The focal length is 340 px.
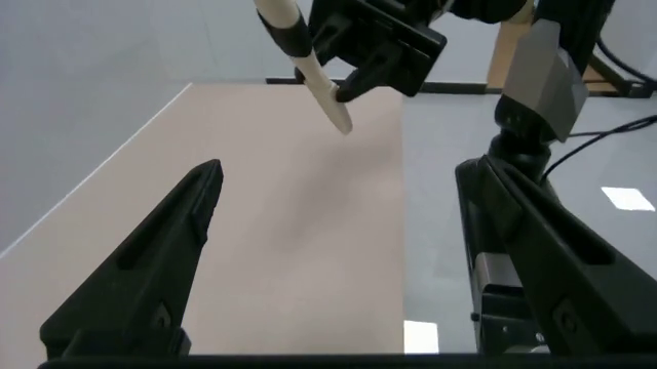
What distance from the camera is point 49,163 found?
515 mm

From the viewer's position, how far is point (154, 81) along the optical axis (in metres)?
0.746

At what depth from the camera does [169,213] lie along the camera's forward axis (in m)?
0.096

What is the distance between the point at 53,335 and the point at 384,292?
35.5 cm

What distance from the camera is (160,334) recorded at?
7.7 centimetres

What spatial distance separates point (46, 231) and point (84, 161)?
0.141 meters

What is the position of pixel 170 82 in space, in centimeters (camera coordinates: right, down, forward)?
(-37.3, -27.1, 80.5)

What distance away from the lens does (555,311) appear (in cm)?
8.4

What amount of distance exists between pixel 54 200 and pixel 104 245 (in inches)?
5.92

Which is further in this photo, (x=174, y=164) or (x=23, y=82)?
(x=174, y=164)

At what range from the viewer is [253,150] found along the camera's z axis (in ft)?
2.067

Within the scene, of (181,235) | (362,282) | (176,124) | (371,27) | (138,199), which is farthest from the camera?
(176,124)

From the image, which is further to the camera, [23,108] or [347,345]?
[23,108]

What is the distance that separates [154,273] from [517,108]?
471mm

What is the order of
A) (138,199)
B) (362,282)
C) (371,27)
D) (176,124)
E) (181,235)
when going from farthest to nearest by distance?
1. (176,124)
2. (138,199)
3. (362,282)
4. (371,27)
5. (181,235)

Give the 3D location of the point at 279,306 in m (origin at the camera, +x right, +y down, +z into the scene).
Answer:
(-0.051, 0.129, 0.378)

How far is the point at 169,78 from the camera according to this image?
0.800m

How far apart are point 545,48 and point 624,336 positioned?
0.411 m

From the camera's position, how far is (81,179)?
0.572m

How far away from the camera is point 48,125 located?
50.9 cm

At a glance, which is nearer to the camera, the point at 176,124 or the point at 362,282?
the point at 362,282

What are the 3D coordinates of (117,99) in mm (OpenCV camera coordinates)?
(-401, -183, 641)
